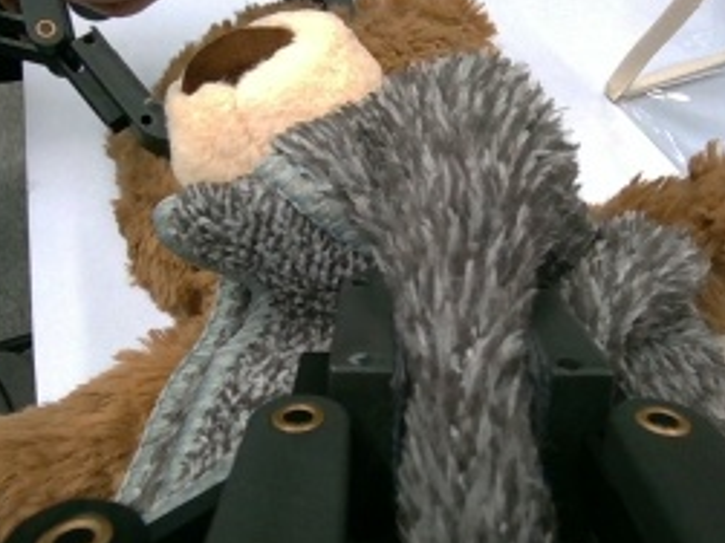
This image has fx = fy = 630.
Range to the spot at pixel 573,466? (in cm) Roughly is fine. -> 7 centimeters or so.
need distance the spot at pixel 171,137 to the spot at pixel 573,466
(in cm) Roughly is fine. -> Looks like 14 centimeters.
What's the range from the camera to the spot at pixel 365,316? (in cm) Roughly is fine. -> Somewhere near 9 centimeters.
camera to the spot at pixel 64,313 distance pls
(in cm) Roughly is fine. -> Looks like 26 centimeters.
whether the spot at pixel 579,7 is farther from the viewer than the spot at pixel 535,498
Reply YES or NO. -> YES.
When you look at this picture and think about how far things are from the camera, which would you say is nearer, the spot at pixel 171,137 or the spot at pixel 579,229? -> The spot at pixel 579,229 is in front.
